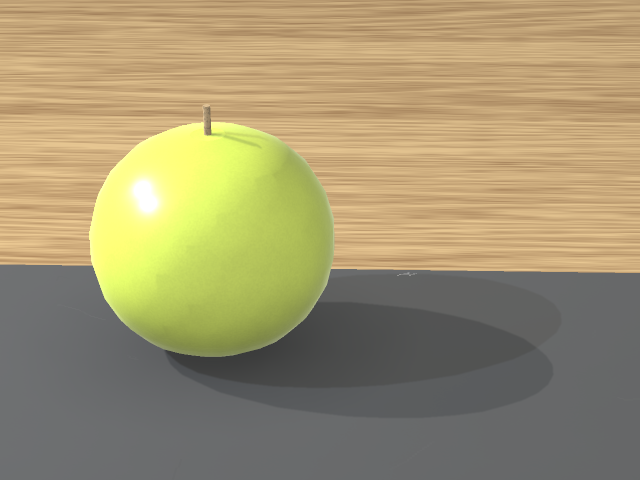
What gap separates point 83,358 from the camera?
37.22 inches

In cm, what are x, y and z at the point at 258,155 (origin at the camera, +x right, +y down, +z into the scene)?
(-2.0, -2.8, 91.6)

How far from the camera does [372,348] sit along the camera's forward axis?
0.946 m

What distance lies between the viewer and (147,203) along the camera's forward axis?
90.6 centimetres

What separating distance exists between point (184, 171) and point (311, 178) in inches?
1.80

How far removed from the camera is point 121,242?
2.988 feet

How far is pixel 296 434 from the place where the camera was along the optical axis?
89.0 centimetres

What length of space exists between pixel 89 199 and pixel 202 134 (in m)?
2.270

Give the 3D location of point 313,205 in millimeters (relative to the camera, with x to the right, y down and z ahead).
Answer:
(-2, -11, 920)

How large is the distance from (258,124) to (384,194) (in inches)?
10.78

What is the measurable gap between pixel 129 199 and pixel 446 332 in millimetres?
123

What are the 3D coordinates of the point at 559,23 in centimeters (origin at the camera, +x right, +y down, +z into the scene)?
(31.7, -28.6, 369.5)

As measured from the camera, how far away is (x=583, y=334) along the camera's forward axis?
95.2cm

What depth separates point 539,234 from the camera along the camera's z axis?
305.7 centimetres

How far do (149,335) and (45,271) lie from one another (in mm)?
101

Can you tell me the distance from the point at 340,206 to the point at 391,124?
259mm

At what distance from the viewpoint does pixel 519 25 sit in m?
3.692

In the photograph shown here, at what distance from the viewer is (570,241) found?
303.7 cm
